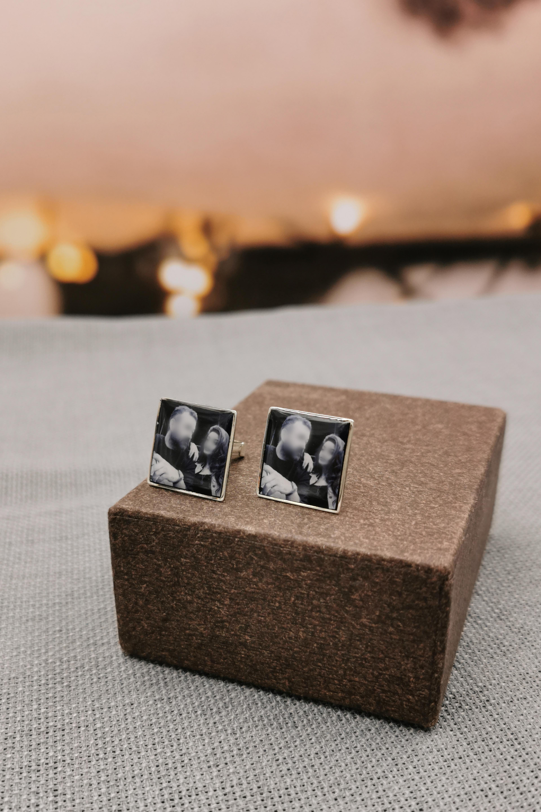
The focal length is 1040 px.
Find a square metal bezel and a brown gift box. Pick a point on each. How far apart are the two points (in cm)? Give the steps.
Square metal bezel: at (343, 465), depth ≈ 18.8 cm
Brown gift box: at (320, 563), depth ≈ 18.1 cm
Offset in the image plane ≈ 1.7 cm
Depth offset = 18.8 − 18.1 = 0.7 cm
Distance = √(offset in the image plane² + depth offset²) = √(1.7² + 0.7²) = 1.8 cm
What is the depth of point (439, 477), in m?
0.20
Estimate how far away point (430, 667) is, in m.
0.18
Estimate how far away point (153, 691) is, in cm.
19.9
